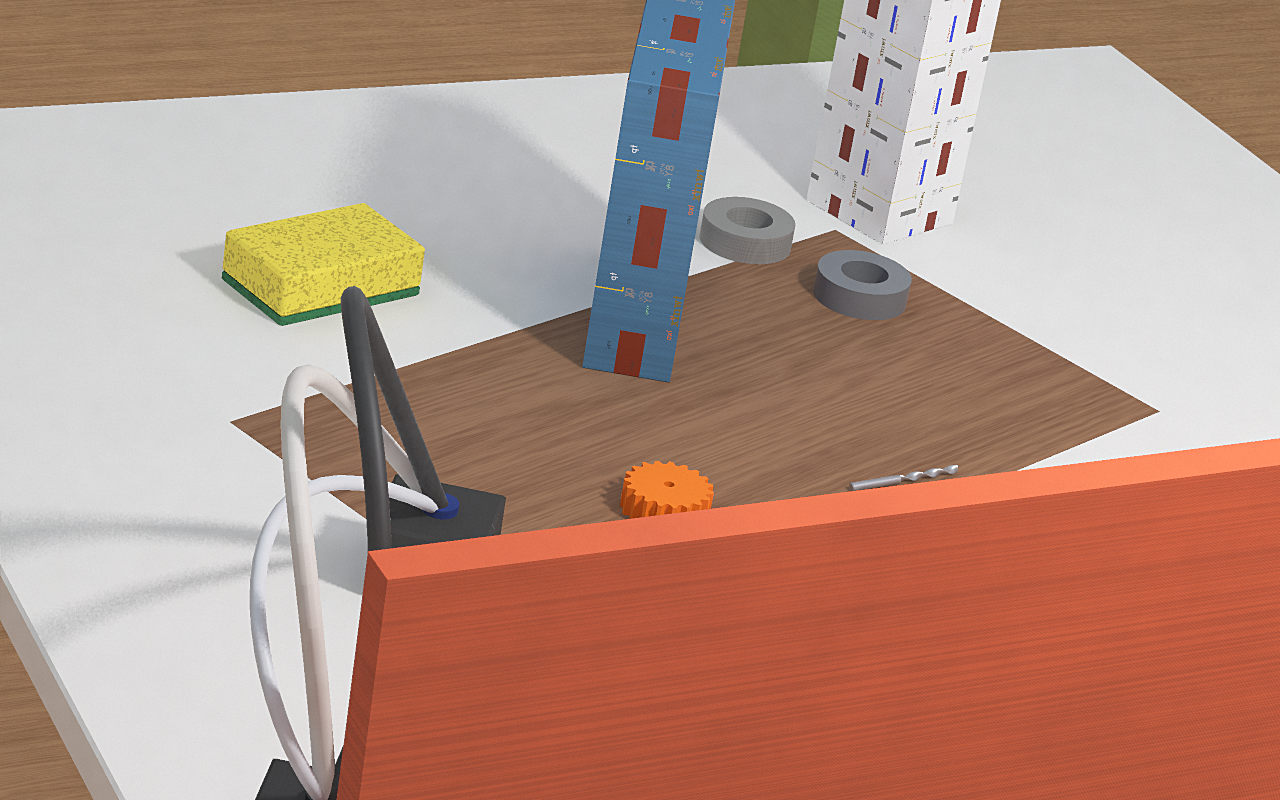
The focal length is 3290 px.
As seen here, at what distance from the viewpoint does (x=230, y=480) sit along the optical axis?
1853mm

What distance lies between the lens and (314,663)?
1.48m

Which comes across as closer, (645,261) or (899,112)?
(645,261)

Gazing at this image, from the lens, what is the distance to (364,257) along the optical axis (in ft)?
6.70

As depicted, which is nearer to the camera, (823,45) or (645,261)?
(645,261)

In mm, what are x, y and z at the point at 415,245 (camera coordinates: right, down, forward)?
(-141, -97, 2066)

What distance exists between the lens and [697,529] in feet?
4.21

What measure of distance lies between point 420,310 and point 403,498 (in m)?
0.35

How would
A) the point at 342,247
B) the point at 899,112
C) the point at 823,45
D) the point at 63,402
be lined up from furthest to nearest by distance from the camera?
the point at 823,45 → the point at 899,112 → the point at 342,247 → the point at 63,402

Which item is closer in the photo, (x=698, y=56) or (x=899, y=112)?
(x=698, y=56)

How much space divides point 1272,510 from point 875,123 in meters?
0.85

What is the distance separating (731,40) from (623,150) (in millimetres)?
2273

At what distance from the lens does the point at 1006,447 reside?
2.02 m

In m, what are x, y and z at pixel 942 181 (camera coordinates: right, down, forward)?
(0.208, -0.150, 2.261)

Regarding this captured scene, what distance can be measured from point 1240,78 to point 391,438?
2811mm

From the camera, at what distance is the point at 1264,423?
2.10m

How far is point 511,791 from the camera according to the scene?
4.262 feet

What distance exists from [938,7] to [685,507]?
47.3 centimetres

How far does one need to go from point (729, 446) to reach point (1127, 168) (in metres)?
0.58

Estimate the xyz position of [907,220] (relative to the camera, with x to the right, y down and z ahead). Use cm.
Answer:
(18.3, -12.3, 225.4)

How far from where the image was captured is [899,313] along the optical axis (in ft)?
7.07

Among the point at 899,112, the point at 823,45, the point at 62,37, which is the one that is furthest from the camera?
the point at 62,37

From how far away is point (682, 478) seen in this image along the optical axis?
74.52 inches
